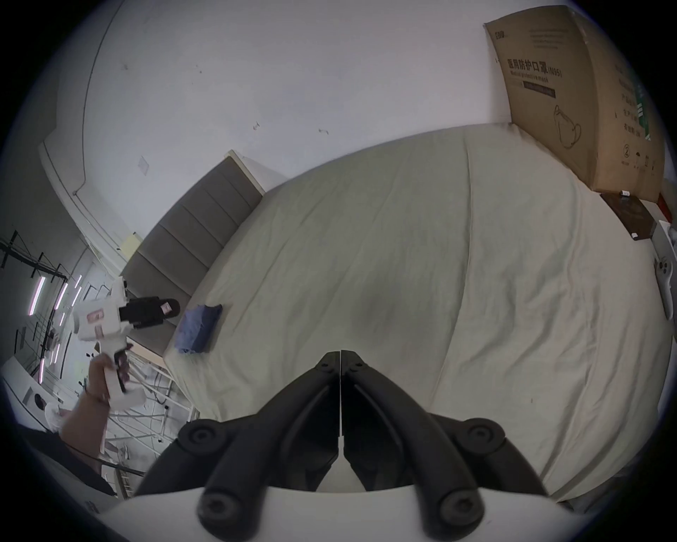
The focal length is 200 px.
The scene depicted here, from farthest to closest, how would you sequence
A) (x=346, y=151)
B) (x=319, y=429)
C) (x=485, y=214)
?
(x=346, y=151) > (x=485, y=214) > (x=319, y=429)

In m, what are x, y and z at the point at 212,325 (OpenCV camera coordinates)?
(-0.382, 0.166, 0.519)

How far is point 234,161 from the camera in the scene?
1035 millimetres

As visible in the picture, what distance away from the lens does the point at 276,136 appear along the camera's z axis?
92.5 cm

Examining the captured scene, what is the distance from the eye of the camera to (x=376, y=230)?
448 millimetres

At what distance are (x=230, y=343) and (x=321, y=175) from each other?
31.45 inches

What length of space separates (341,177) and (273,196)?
19.96 inches

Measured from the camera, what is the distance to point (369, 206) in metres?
0.522

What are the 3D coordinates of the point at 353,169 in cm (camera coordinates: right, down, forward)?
(6.2, -41.8, 75.6)

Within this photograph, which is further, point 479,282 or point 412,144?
point 412,144

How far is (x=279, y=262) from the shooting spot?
557 millimetres

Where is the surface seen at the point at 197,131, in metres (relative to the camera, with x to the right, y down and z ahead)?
(-0.952, -0.948, 0.914)

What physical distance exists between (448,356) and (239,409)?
0.388 m

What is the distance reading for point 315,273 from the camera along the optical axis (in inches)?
17.76

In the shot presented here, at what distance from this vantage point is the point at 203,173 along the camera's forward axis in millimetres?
1215

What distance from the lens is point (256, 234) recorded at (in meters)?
0.792

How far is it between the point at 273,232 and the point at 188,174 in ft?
4.320

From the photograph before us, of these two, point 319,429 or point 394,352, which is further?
point 394,352

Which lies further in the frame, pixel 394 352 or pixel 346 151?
pixel 346 151

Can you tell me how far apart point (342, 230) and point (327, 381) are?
45.4cm

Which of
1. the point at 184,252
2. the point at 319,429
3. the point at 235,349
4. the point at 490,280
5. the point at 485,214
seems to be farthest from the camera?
the point at 184,252

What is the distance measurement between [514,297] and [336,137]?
1.020 m

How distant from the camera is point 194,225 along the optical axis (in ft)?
2.699
